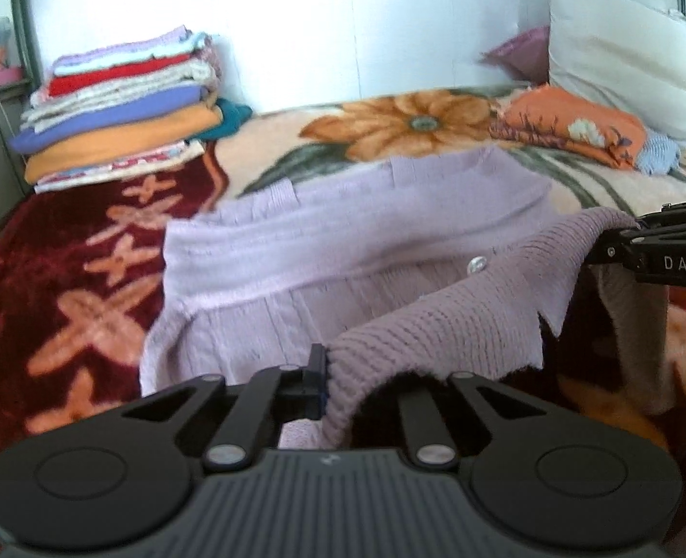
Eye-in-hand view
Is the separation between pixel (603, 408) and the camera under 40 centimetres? Yep
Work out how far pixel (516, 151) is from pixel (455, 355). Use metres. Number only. 0.568
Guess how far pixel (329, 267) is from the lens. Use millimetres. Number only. 329
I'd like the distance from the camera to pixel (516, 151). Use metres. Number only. 0.550
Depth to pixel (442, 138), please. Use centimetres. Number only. 67.5
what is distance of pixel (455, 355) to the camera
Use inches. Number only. 4.5
